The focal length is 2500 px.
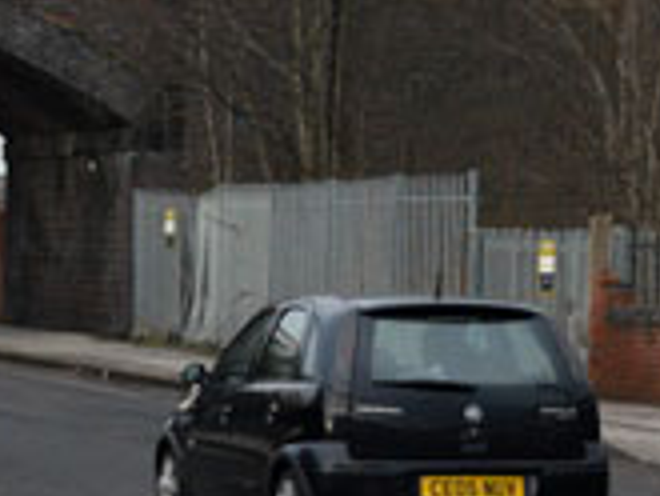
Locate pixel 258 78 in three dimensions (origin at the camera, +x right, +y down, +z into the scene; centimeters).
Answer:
(-108, -255, 3744)

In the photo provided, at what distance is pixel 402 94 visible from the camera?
36858mm

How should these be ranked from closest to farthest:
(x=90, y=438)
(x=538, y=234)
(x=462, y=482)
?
(x=462, y=482) → (x=90, y=438) → (x=538, y=234)

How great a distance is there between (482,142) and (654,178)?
13.8ft

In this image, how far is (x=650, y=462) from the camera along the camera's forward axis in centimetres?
2039

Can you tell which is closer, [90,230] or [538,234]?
[538,234]

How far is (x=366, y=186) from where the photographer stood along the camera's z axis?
31.4 metres

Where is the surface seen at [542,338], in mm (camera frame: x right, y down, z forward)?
(1079, 457, 12758)

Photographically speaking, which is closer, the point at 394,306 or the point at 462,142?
the point at 394,306

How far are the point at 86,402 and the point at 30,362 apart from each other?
27.4 feet

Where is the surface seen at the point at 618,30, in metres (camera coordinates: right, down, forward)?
(3.93, -2.97, 34.00)

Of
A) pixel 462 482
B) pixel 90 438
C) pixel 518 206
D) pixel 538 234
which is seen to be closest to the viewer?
pixel 462 482

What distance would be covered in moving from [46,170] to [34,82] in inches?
163

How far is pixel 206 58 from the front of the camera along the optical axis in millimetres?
37562

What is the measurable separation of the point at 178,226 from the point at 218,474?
941 inches

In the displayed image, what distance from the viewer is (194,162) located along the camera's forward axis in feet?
124

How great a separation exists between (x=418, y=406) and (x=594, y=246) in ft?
47.1

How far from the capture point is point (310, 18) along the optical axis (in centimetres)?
3692

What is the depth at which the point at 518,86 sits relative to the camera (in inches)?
1403

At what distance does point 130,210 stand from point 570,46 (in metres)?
8.00

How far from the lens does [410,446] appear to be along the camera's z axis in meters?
12.1

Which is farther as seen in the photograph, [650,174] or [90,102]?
[90,102]

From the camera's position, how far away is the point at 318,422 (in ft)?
40.2
